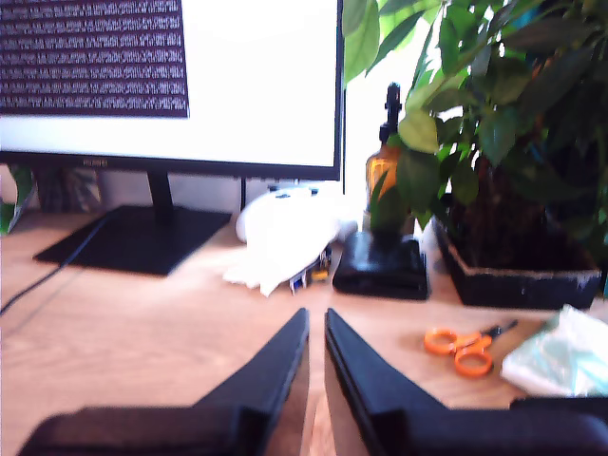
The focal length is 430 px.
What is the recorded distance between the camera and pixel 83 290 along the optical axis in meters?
0.459

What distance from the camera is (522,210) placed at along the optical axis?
1.459 ft

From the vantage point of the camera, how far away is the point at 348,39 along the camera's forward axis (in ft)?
1.309

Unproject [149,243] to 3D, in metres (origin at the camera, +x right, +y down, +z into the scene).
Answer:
(-0.201, 0.020, 0.545)

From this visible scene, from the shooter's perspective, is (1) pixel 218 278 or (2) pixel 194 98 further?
(1) pixel 218 278

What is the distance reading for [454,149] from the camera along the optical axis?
0.403 meters

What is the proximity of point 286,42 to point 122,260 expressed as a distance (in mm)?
308

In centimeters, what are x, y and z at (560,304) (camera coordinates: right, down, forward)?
(23.1, 7.0, 39.9)

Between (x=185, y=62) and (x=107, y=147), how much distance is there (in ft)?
0.442

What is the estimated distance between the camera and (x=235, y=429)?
0.054 metres

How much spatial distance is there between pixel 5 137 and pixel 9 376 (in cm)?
30.5

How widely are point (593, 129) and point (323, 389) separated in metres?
0.292

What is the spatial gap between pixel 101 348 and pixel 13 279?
192mm

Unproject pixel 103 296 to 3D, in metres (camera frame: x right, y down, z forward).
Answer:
(-0.212, 0.071, 0.446)

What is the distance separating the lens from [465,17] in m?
0.456

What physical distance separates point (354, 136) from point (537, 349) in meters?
0.347

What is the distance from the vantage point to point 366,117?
0.549 metres

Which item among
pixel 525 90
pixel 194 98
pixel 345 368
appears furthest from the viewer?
pixel 194 98

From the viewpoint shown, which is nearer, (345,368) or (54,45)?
(345,368)

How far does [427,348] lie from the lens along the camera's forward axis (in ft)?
1.171

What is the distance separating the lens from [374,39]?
415mm

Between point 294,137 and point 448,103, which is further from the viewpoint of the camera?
point 294,137

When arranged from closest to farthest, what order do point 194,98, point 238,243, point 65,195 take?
point 194,98, point 238,243, point 65,195
